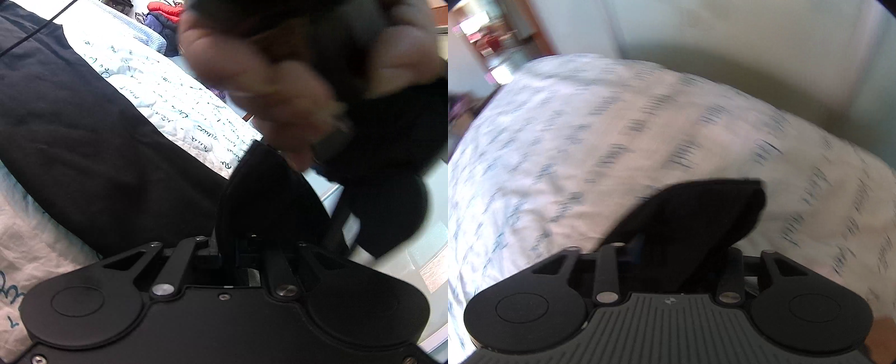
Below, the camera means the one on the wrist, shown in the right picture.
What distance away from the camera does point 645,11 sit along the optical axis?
48.5cm

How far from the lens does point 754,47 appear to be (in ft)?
1.341

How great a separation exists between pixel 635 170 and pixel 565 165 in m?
0.082

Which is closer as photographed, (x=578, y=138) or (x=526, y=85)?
(x=578, y=138)

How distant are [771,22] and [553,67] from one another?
18.70 inches

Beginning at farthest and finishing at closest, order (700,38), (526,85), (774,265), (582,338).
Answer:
(700,38)
(526,85)
(774,265)
(582,338)

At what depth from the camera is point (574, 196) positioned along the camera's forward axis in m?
0.187

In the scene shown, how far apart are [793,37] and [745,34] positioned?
0.121 m

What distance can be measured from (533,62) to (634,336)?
57.4cm

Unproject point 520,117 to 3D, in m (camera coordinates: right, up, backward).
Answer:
(-0.246, 0.115, -0.267)

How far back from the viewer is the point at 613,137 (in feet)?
0.675

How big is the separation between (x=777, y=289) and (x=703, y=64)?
657 mm

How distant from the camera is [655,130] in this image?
0.201 metres

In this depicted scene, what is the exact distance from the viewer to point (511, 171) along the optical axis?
0.221m

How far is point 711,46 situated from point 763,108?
1.301 ft

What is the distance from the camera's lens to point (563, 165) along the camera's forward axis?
204 mm

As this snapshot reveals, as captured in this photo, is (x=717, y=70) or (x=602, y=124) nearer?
(x=602, y=124)

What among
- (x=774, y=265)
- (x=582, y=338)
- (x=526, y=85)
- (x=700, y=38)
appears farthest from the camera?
(x=700, y=38)

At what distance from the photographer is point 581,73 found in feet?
0.910

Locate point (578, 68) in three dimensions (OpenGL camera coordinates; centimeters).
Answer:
(-15.3, 20.0, -28.8)

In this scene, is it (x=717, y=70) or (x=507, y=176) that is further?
(x=717, y=70)

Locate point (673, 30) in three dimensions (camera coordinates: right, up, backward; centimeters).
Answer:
(1.4, 47.3, -50.3)

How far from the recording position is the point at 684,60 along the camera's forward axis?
0.596 m
